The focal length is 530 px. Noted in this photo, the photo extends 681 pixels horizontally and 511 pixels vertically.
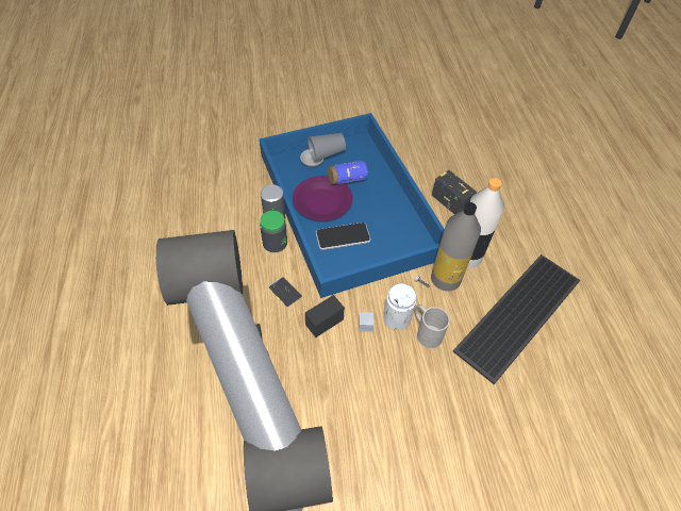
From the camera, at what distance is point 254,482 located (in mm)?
678

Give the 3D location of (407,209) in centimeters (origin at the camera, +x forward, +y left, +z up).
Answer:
(166.1, -21.0, 14.6)

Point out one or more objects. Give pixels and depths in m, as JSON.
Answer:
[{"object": "bottle", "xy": [455, 248], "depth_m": 1.331}, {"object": "cup", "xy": [326, 145], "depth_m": 1.696}, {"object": "jar", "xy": [399, 307], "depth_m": 1.317}]

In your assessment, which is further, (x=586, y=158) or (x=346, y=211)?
(x=586, y=158)

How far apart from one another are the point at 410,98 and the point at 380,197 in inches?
20.64

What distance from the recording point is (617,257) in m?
1.575

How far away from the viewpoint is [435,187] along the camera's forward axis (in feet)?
5.454

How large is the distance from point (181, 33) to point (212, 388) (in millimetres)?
1580

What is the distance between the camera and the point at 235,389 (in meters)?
0.720

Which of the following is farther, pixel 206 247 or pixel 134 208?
pixel 134 208

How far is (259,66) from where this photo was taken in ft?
6.828

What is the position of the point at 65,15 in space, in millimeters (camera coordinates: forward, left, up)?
(2258, 1178, 1028)

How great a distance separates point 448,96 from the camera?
200.2cm

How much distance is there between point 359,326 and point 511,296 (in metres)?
0.435

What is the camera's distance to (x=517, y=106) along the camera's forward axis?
1.976 metres

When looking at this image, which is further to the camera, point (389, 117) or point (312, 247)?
point (389, 117)

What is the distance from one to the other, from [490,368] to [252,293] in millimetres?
663

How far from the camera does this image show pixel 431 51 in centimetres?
217.1
